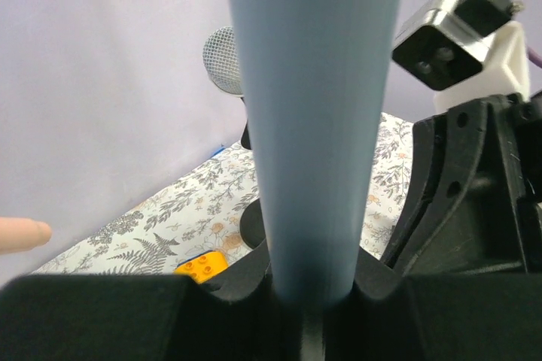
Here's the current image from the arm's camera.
Operator: How far forward, along the gripper's axis, is the black round-based mic holder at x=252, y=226 from the tips of the jaws in m?
Robot: About 0.182 meters
Operator: Work out how far left or right the black round-based mic holder is from the claw. Use m.
Robot: 0.094 meters left
